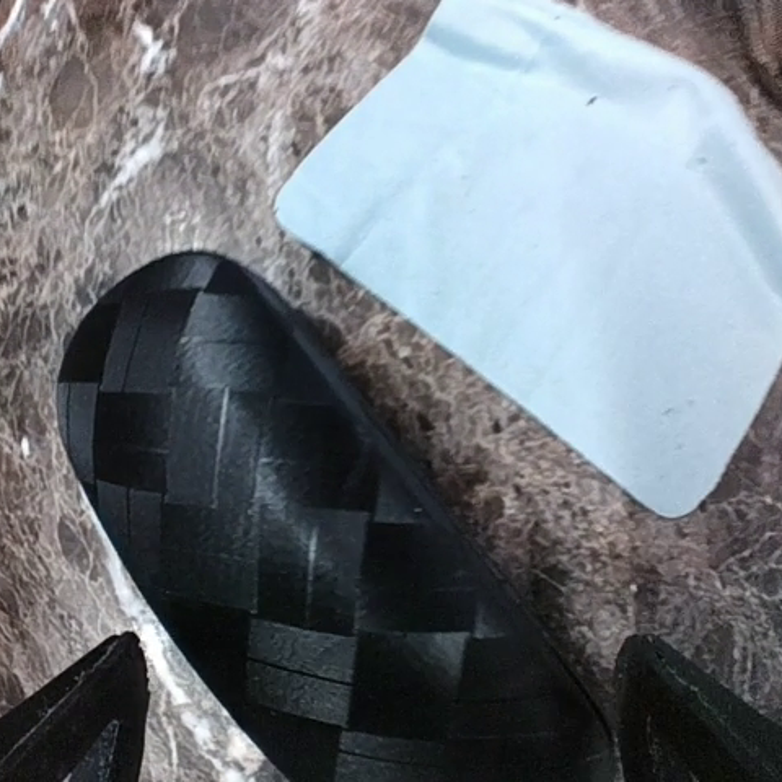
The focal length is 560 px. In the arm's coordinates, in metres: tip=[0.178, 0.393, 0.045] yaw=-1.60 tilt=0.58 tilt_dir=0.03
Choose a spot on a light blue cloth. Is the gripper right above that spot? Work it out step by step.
Light blue cloth: pixel (551, 191)
Where the gripper would land: (381, 675)
Error right in the picture ≈ 0.045 m
Error up in the picture ≈ 0.110 m
Picture right, in the arm's axes = (cos(yaw), sin(yaw)) = (cos(-1.60), sin(-1.60)) = (-0.029, -1.000)
Picture up, in the arm's axes = (-sin(yaw), cos(yaw)) = (1.000, -0.029)
Move = error right × picture right + error up × picture up = 0.045 × (-0.029, -1.000) + 0.110 × (1.000, -0.029) = (0.109, -0.048) m
Goal = tip + move = (0.178, 0.393) + (0.109, -0.048) = (0.287, 0.345) m
Length of the move = √(0.109² + (-0.048)²) = 0.119 m
Lined up (within 0.02 m)? 0.119 ≥ 0.02, so no
